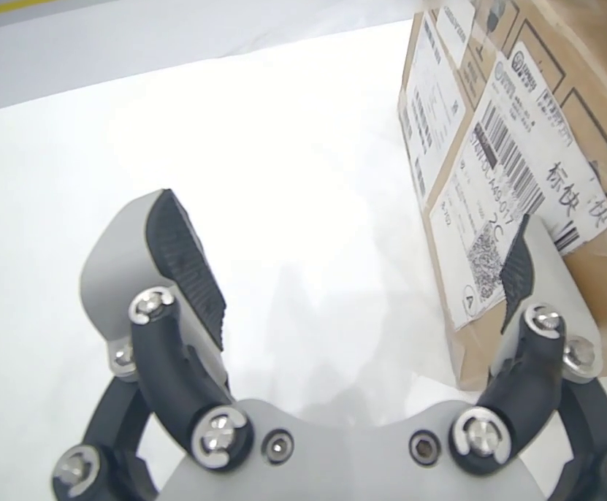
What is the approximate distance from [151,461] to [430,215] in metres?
0.20

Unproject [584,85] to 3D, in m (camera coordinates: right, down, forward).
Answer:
(0.075, -0.043, 0.078)

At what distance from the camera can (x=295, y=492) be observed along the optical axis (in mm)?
58

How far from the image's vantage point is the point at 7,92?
129.4 centimetres

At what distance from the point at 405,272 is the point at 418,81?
12.4 centimetres

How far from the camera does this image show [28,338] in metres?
0.22

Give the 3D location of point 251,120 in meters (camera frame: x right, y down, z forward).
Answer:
(-0.044, -0.109, 0.290)

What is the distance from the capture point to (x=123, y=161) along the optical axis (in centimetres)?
27.6

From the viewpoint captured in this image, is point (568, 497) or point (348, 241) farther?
point (348, 241)

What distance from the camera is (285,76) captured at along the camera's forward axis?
1.034 feet

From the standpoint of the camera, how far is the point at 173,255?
10.3cm

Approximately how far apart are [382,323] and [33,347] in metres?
0.20

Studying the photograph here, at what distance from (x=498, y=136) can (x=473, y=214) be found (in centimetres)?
3.9

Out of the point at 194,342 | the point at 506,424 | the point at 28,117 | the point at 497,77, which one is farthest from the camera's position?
the point at 28,117

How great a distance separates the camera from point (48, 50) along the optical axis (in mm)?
1408

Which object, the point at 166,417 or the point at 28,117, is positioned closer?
the point at 166,417

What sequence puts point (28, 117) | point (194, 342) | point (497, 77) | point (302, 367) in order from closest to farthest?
point (194, 342), point (497, 77), point (302, 367), point (28, 117)

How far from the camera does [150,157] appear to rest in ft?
0.91

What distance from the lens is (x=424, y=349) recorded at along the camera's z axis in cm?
20.4

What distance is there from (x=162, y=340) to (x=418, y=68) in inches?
8.25

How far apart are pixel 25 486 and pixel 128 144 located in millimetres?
219

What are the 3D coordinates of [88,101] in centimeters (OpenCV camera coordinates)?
(-18.7, -12.8, 30.6)

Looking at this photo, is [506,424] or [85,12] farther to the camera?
[85,12]
